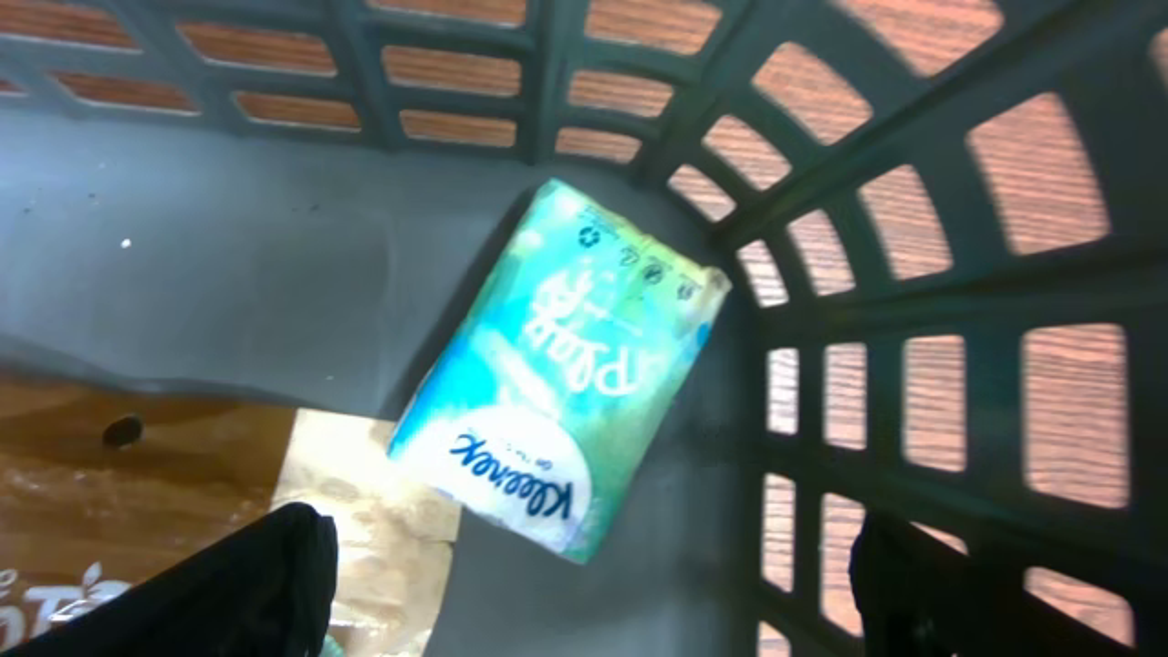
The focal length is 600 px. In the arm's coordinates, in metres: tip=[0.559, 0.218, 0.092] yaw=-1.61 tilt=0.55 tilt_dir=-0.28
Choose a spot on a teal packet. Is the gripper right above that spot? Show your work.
Teal packet: pixel (530, 426)
Where the gripper would land: (556, 494)
Error right in the image ≈ -0.006 m
Error up in the image ≈ 0.015 m
Image right, in the arm's axes = (cos(yaw), sin(yaw)) = (cos(-1.61), sin(-1.61)) = (-0.039, -0.999)
Image up, in the arm's axes = (-sin(yaw), cos(yaw)) = (0.999, -0.039)
Move = error right · image right + error up · image up = -0.006 · (-0.039, -0.999) + 0.015 · (0.999, -0.039) = (0.015, 0.005) m
Goal = tip + move = (0.559, 0.218) + (0.015, 0.005) = (0.574, 0.223) m
Length of the move = √(0.015² + 0.005²) = 0.016 m
Lined up (within 0.02 m)? 0.016 < 0.02, so yes
